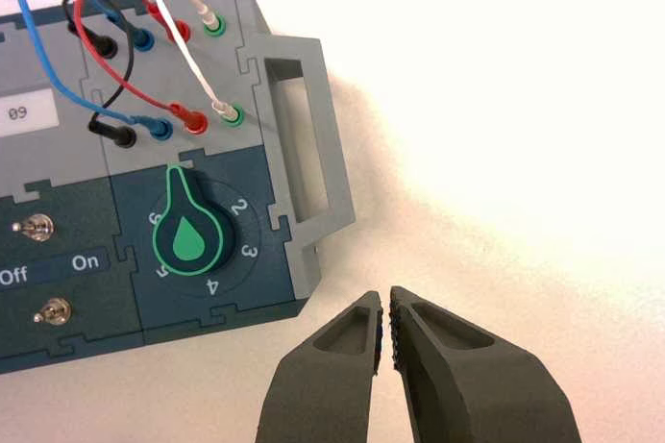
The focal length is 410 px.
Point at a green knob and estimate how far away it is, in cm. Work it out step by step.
Position in the image: (188, 236)
Endpoints: (154, 249), (207, 204)
Size in pixels = sqrt((207 - 154)^2 + (249 - 204)^2) = 70 px
Real size: about 4.0 cm
Depth = focal length * real size / size in pixels = 410 * 4.0 / 70 = 23.4 cm
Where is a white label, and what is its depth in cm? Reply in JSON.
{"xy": [17, 113], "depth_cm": 25.3}
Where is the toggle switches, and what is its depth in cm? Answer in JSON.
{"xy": [39, 228], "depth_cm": 25.3}
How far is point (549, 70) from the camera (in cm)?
33.9
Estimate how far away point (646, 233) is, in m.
0.344
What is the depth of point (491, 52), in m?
0.338
